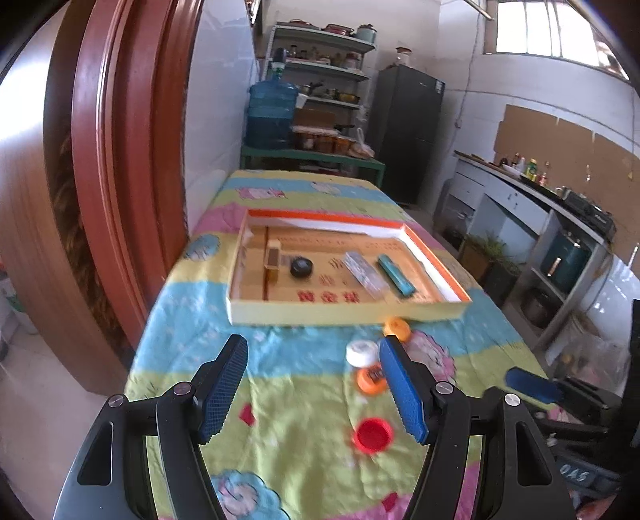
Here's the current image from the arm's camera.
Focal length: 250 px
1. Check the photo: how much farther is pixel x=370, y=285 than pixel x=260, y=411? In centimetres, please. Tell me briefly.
About 13.6 cm further away.
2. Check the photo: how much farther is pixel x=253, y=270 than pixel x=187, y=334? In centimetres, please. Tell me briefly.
About 9.1 cm further away.
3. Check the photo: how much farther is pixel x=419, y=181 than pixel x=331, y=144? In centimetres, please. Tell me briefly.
About 107.2 cm further away.
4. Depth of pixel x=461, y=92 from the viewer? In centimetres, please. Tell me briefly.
Approximately 167.3 cm.
